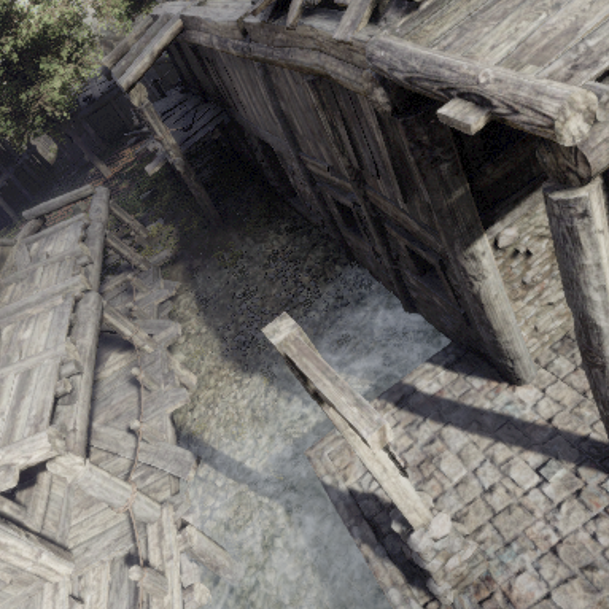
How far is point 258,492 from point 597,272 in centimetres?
820

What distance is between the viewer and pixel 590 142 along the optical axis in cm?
444

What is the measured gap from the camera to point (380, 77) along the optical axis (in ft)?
19.0

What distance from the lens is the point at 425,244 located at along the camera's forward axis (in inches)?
324

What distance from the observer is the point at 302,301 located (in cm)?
1370

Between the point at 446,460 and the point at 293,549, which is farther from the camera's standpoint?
the point at 293,549

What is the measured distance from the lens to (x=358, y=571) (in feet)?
30.9

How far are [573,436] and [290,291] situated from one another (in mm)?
7692

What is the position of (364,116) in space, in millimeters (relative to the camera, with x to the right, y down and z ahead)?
(822, -2669, 7110)

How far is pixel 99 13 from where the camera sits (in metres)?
18.4

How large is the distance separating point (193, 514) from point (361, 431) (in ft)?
28.9

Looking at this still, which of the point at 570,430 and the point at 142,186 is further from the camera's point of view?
the point at 142,186

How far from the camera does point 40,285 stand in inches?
457

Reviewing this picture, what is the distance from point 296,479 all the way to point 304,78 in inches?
306

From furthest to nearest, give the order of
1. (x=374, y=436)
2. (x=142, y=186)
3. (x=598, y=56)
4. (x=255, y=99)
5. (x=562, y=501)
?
(x=142, y=186), (x=255, y=99), (x=562, y=501), (x=598, y=56), (x=374, y=436)

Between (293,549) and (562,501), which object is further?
(293,549)

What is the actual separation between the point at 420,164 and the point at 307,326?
7.30 meters

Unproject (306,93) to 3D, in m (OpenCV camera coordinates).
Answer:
(0.00, -3.62, 8.39)

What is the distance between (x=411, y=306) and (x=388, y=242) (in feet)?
5.31

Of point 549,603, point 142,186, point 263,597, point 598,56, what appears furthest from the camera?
point 142,186

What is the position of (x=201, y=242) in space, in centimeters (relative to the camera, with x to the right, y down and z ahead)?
(-344, -207, 1623)

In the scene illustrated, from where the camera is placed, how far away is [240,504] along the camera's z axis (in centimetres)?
1115

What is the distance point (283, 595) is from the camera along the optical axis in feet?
31.9
